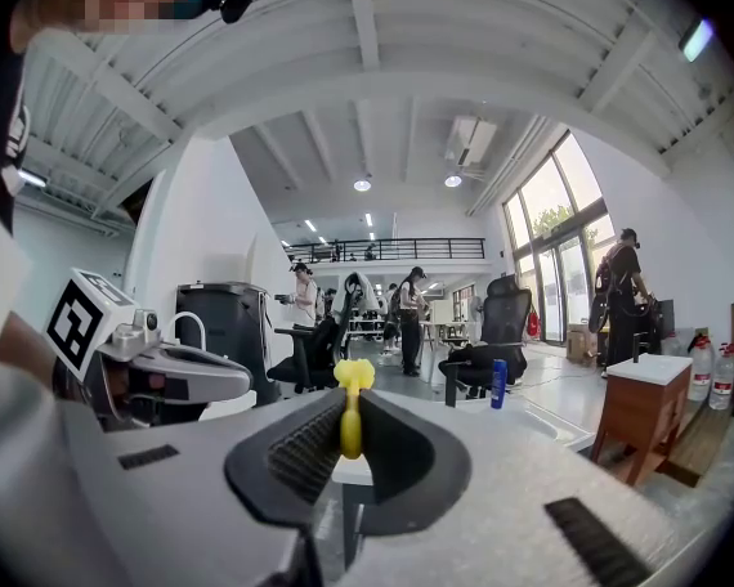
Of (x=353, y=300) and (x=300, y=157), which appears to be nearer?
(x=353, y=300)

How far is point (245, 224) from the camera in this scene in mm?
2897

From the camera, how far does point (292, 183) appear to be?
5.928 m

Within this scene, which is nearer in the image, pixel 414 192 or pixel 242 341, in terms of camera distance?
pixel 242 341

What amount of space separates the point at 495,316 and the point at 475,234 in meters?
6.164

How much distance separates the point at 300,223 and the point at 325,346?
6.646m

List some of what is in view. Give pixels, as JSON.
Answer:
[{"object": "brush", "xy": [353, 380]}]

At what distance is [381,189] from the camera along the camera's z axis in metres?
6.436

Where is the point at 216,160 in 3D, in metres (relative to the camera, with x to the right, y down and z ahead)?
(-2.192, -1.987, 2.031)

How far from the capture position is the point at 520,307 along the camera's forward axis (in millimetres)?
1276

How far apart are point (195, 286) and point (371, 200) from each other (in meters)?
6.499

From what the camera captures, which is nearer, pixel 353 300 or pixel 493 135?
pixel 353 300

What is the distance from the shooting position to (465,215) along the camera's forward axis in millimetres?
6457

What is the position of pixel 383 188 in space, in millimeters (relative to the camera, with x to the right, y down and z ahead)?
(610, -3771, 6430)

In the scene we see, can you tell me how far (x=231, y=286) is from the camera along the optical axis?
113.2cm

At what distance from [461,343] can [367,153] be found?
239.40 inches

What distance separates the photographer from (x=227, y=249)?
246.1cm

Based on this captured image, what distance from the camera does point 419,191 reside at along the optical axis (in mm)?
6451
